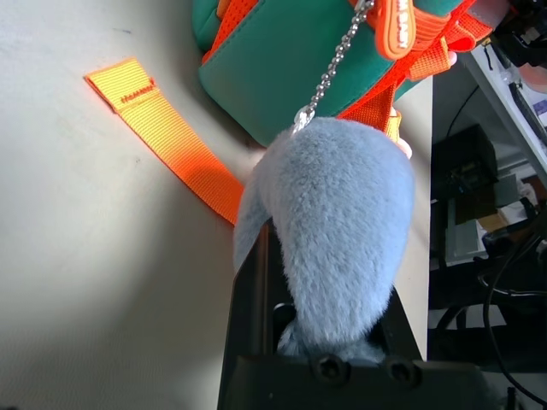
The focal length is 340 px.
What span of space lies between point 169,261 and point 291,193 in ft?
0.25

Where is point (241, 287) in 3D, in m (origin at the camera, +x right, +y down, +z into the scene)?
(-0.008, 0.021, 0.087)

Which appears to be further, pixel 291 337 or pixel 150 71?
pixel 150 71

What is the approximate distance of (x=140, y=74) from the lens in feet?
0.55

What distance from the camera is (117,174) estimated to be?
0.14m

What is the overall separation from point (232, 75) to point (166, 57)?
4.2 centimetres

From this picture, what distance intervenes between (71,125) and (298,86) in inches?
3.96

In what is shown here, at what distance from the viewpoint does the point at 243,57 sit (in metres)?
0.16

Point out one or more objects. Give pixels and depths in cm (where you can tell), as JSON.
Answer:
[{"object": "white underside", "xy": [350, 196], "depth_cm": 8.9}, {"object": "silver bead chain", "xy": [329, 77]}]

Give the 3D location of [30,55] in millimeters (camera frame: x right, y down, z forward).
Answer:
(-100, -63, 138)

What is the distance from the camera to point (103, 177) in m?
0.14

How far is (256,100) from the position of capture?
0.572ft

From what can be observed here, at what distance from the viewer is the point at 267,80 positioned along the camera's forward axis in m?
0.17

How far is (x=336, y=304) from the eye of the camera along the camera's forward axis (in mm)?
80

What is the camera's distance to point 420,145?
1.227 ft

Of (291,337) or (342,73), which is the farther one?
(342,73)

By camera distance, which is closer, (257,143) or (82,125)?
(82,125)
